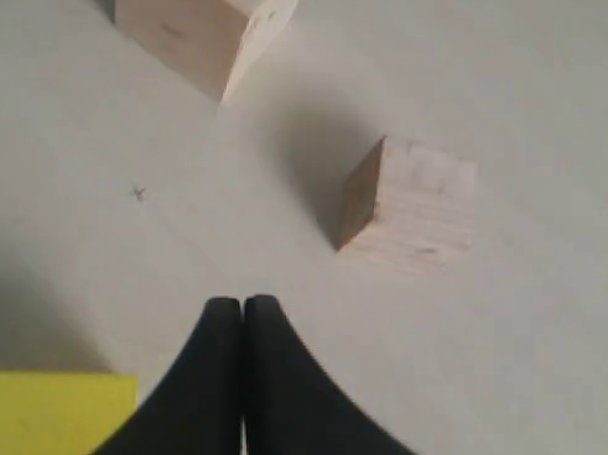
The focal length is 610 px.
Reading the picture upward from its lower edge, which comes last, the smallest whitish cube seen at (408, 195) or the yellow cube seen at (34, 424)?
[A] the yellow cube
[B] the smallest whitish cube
B

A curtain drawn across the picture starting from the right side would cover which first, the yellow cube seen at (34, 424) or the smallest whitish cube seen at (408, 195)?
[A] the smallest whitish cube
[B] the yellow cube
A

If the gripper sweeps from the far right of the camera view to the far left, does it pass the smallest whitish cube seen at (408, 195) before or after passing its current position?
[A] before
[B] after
A

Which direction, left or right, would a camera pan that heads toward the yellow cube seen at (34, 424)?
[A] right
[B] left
B

